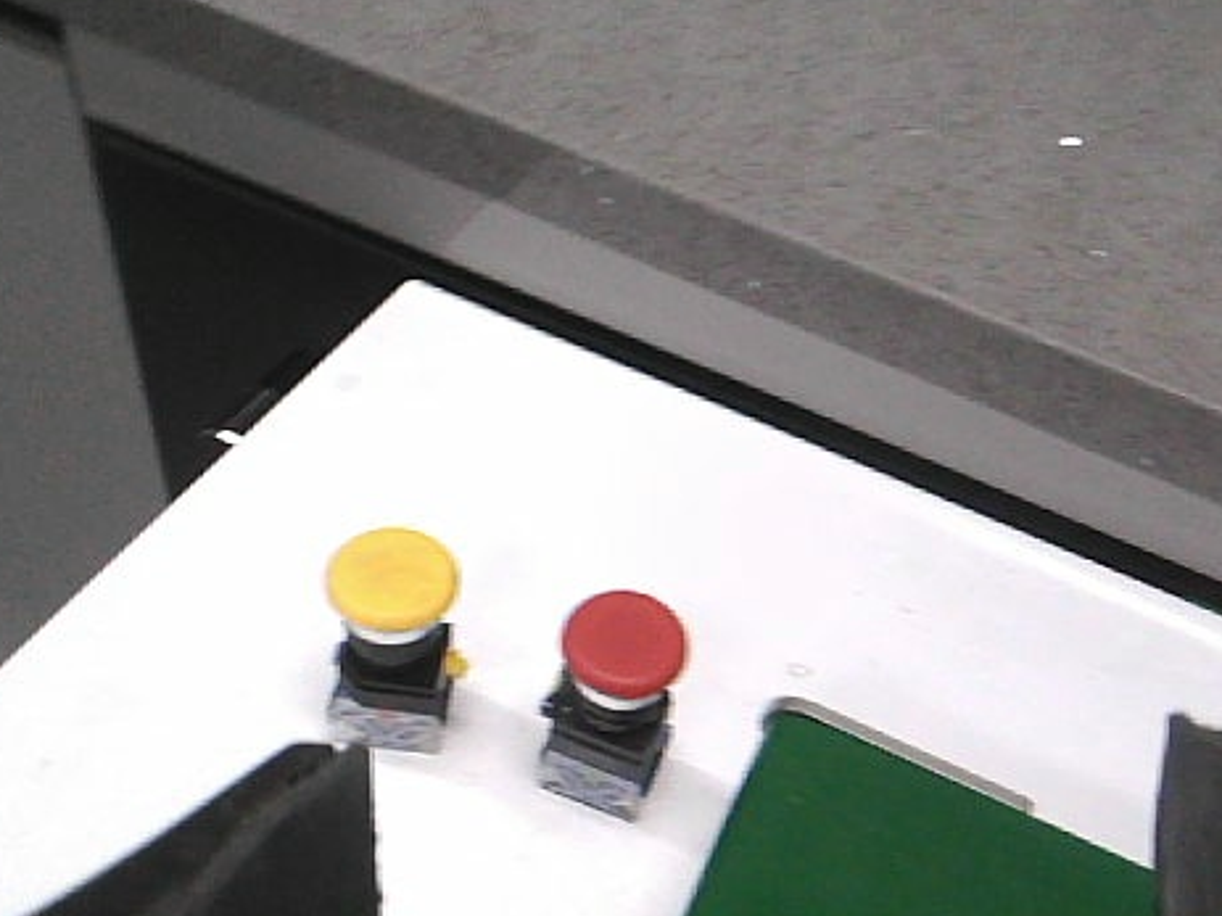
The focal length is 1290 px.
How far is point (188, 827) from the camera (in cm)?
8.9
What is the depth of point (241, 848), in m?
0.087
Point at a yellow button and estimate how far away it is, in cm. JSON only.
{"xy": [389, 576], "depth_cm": 37.9}
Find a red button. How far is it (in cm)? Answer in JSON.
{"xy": [624, 637], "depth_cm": 38.1}
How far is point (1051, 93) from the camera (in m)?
0.620
